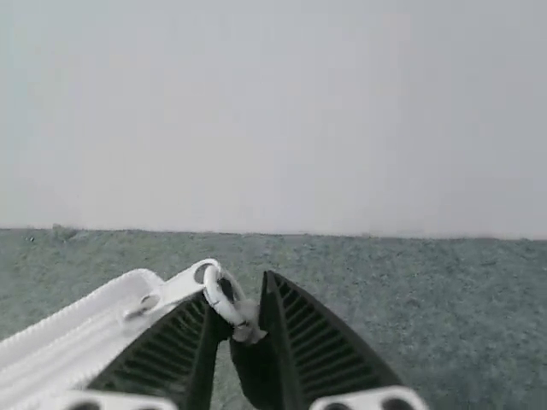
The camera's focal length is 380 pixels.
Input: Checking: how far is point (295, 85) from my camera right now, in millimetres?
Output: Point (295, 85) is at a depth of 377 millimetres.
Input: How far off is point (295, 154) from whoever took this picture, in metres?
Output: From where the picture was taken, point (295, 154) is about 0.424 metres away.
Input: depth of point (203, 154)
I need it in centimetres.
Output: The z-distance from the camera to point (203, 154) is 44.5 centimetres.
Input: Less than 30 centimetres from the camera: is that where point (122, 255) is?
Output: no
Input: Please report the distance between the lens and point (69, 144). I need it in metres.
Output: In this image, the depth of point (69, 144) is roughly 0.470 metres.
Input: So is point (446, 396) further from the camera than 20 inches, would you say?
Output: no
